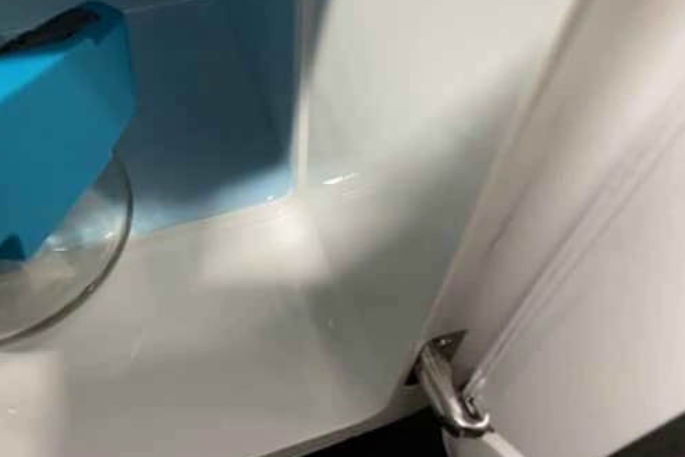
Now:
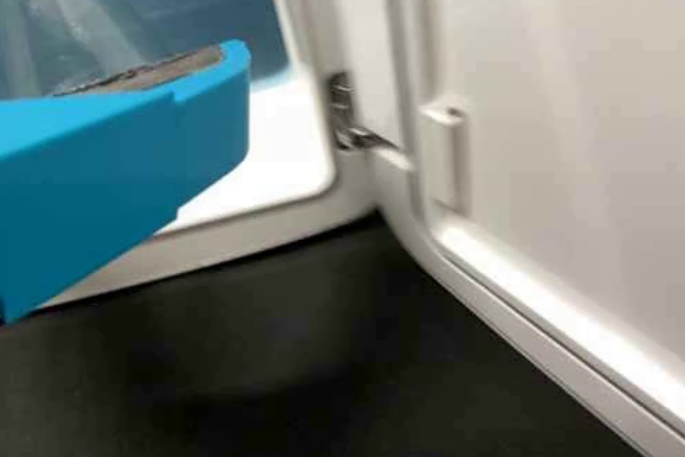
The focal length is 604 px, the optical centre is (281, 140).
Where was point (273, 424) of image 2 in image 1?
out of view
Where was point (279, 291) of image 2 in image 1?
out of view
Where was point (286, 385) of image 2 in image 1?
out of view
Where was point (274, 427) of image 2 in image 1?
out of view
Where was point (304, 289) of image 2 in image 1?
out of view
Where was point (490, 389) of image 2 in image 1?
out of view
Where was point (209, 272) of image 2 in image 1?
out of view
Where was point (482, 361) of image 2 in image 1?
out of view
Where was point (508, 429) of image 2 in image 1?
out of view
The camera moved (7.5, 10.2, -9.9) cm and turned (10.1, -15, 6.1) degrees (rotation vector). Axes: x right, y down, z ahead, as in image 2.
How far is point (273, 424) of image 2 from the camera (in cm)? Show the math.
Match in image 1: out of view, so can't triangulate
Estimated depth: about 20.3 cm
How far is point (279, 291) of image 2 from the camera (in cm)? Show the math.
Match in image 1: out of view, so can't triangulate
Estimated depth: about 24.2 cm
